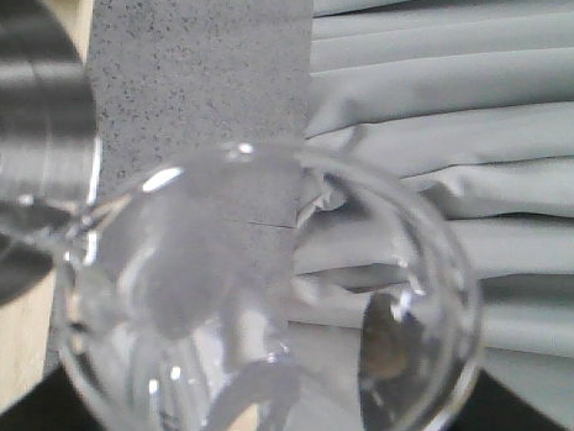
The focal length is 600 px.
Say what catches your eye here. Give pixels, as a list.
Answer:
- glass beaker [267,319]

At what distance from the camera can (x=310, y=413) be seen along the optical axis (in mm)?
94

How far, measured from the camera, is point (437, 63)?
0.512 meters

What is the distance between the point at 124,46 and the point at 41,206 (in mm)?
234

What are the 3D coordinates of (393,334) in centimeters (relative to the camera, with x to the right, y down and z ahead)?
(1.7, 1.9, 9.9)

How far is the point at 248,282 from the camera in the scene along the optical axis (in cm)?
9.1

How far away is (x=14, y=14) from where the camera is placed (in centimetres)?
8.6

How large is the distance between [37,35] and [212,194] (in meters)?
0.039

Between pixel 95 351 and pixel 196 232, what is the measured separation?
23 mm

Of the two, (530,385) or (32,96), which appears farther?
(530,385)

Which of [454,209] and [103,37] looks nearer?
[103,37]

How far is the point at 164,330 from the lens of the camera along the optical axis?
4.11 inches

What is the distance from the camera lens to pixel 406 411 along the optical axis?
0.083 metres

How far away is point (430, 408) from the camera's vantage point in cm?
8.0

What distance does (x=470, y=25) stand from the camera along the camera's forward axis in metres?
0.509

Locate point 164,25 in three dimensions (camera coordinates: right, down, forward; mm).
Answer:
(-71, -111, 345)

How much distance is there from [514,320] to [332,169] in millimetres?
402

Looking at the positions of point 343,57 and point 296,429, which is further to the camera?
point 343,57
